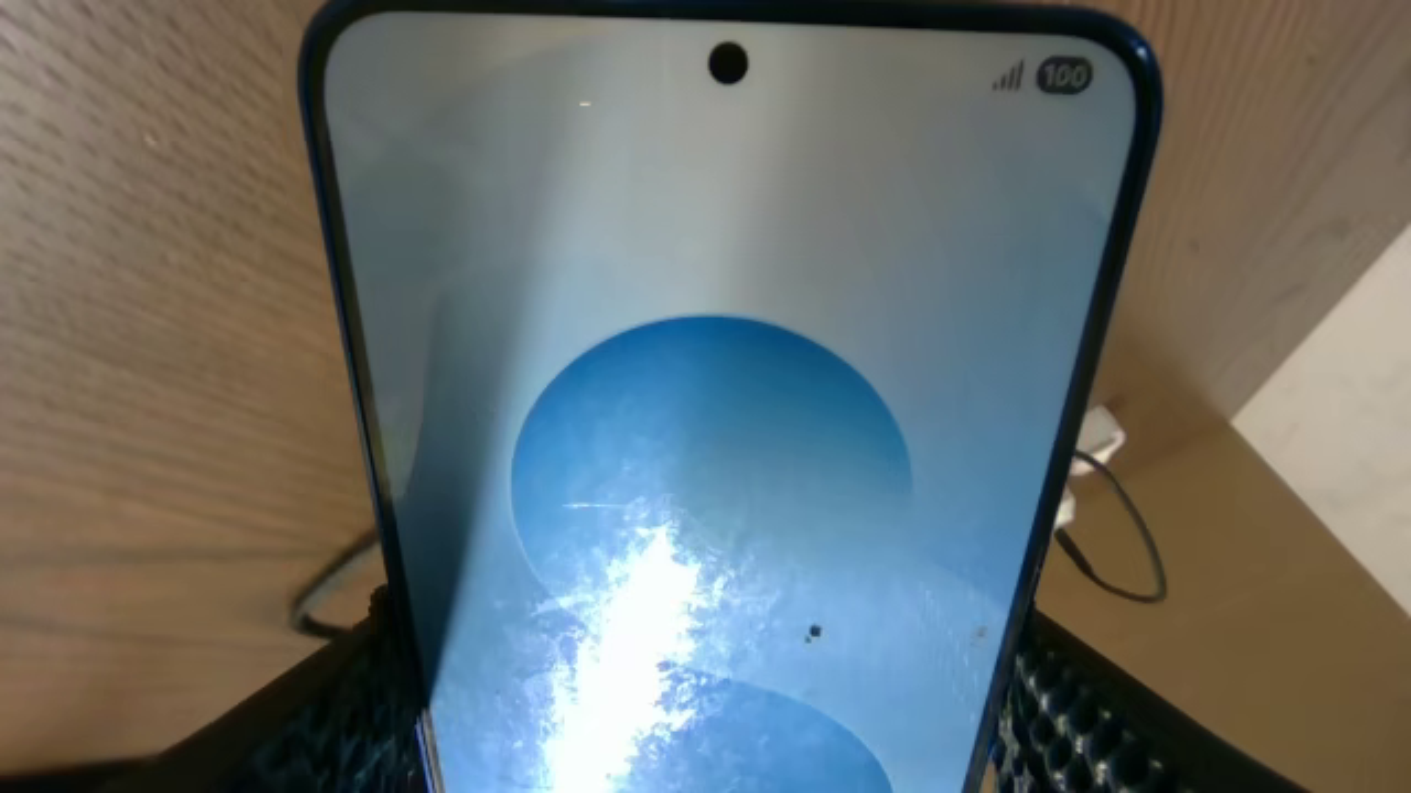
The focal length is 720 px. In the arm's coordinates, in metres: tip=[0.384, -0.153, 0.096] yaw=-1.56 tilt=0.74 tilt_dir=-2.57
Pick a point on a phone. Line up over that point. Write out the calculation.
Phone: pixel (728, 230)
Spot straight below the gripper: (704, 650)
Offset right in the picture ≈ 0.015 m
Offset up in the picture ≈ 0.047 m
Picture right, in the arm's axes = (cos(yaw), sin(yaw)) = (cos(-1.56), sin(-1.56)) = (0.011, -1.000)
Picture up, in the arm's axes = (-sin(yaw), cos(yaw)) = (1.000, 0.011)
Move = offset right * picture right + offset up * picture up = 0.015 * (0.011, -1.000) + 0.047 * (1.000, 0.011) = (0.047, -0.014) m
New position = tip + move = (0.384, -0.153) + (0.047, -0.014) = (0.431, -0.167) m
Distance to move = sqrt(0.047^2 + (-0.014)^2) = 0.049 m
Lined up already (within 0.02 m)? 0.049 >= 0.02, so no
